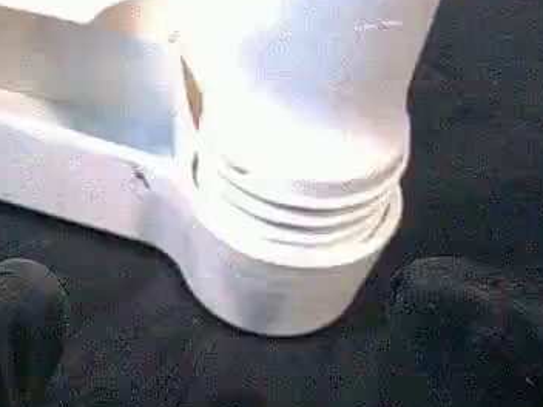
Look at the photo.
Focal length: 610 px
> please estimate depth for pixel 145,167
19.8 cm
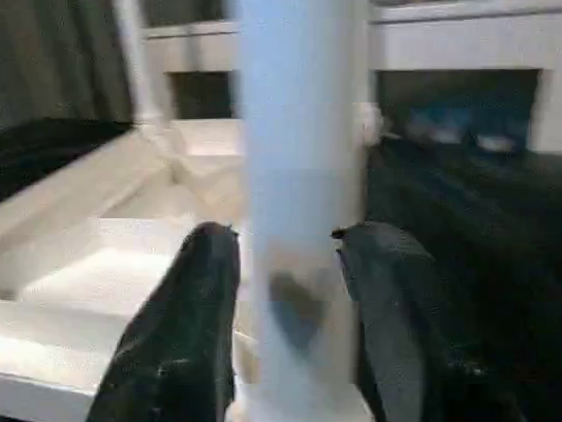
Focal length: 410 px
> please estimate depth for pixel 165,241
36.6 cm
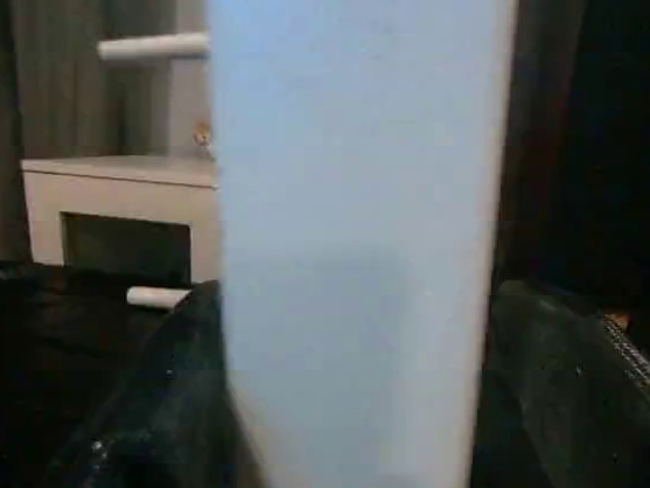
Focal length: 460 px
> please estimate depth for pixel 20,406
38.6 cm
